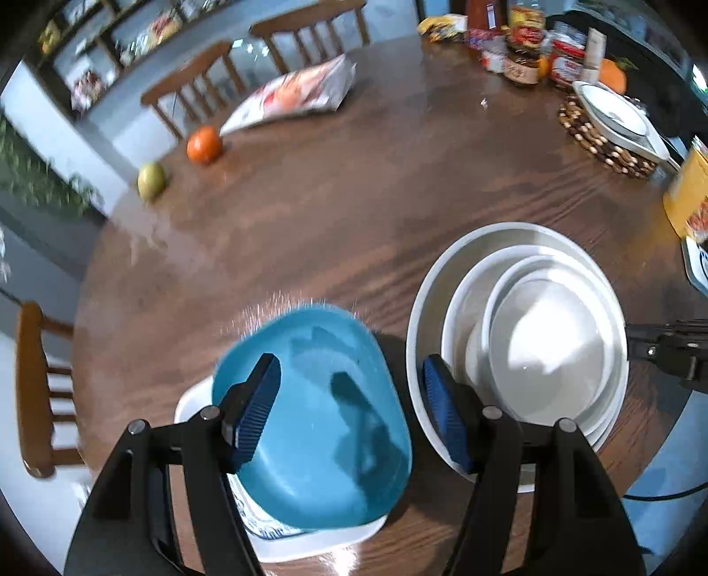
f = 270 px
Estimate how far from the lens the point at x=528, y=184 is. Report lengths in inches. A rough figure will do. Say it as you would aloud. Answer: Eight inches.
Is it the case that the point at x=309, y=249 lies farther from the camera than the point at x=202, y=203? Answer: Nope.
what is distance of the point at x=408, y=84 to the camera
Report lengths in inches. A rough figure will do. Say it as you would aloud. Answer: Thirteen inches.
What's the additional depth of the point at x=555, y=123 compared with the point at x=575, y=231? Report lengths in inches. A rough figure will do. Say it as you would aloud. Answer: Two inches.
Tell me how far into the scene the point at x=552, y=339 sits, measured from the camera. Report lengths in inches. A rough figure will do. Say it as you would aloud. Answer: Five inches.
What distance separates the point at x=552, y=339 from the point at x=202, y=203? Report lengths in inches. A rough figure will do. Say it as you would aloud. Answer: Sixteen inches.
